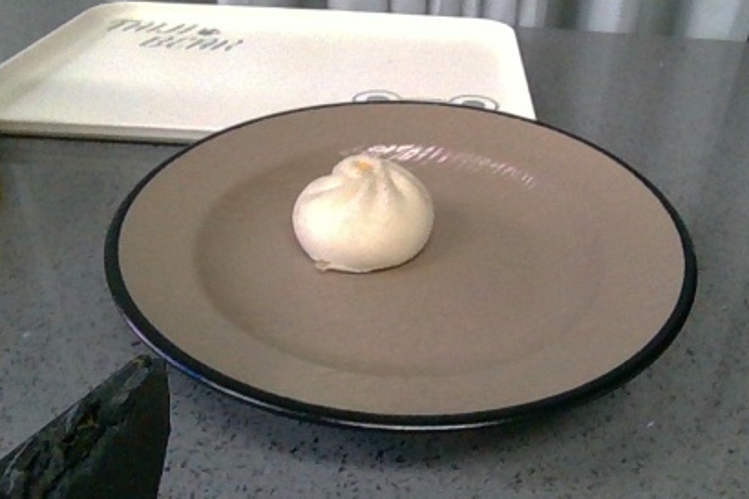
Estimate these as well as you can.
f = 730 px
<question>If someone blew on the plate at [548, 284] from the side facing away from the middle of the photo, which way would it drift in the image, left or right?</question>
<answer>left</answer>
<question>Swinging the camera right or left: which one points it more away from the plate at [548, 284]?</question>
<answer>left</answer>
